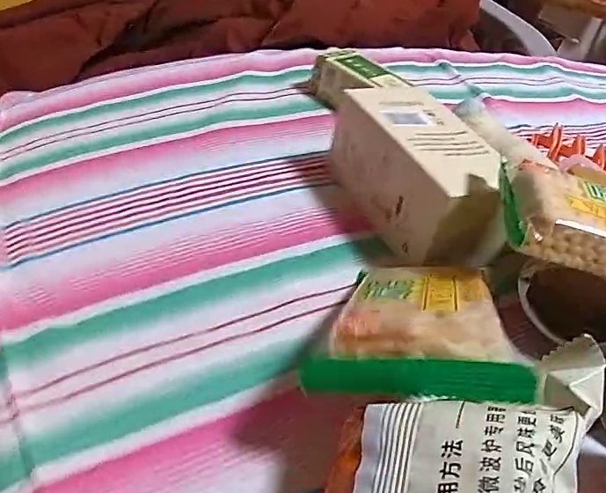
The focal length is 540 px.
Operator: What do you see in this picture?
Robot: Several packaged items, including boxes and clear-and-green packets, are lying on a table covered with a colorful striped cloth.
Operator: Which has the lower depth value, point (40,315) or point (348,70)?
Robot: point (40,315)
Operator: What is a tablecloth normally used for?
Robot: It is used to cover and protect a table.
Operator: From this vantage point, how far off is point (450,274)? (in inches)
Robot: 7.8 in
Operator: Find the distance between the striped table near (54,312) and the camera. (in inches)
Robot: 8.0 in
